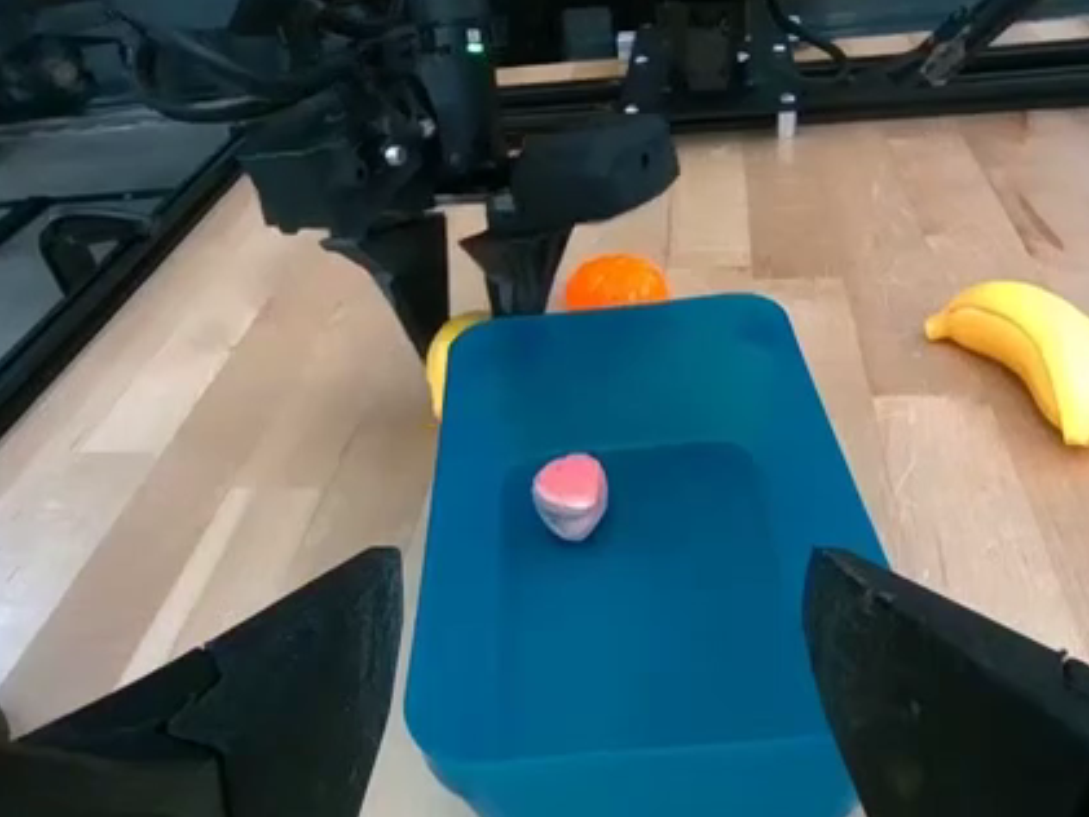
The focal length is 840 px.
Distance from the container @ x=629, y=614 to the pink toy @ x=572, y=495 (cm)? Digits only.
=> 4.7
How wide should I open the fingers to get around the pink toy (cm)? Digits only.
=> 2.7
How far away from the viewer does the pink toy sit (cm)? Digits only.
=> 30.9
